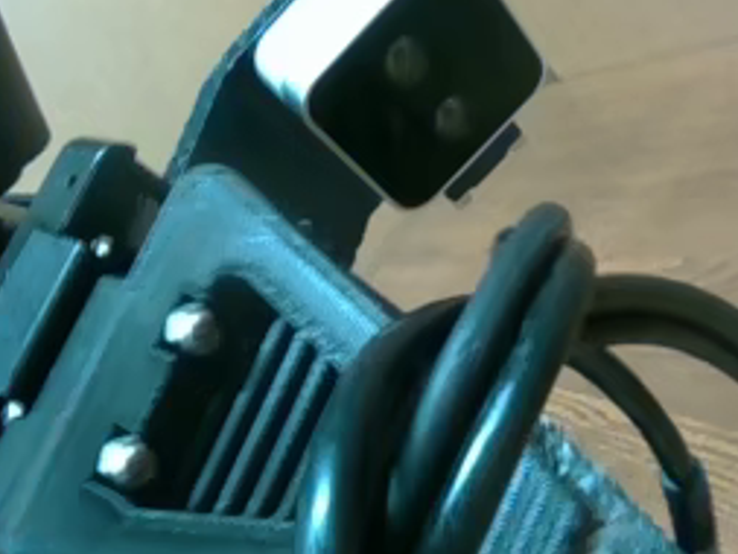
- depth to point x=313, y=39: 0.18 meters
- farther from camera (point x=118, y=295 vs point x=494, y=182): point x=494, y=182
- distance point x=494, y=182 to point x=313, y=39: 0.84 meters
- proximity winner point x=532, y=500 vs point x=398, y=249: point x=532, y=500
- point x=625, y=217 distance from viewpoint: 0.75 meters
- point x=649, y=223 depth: 0.72 meters
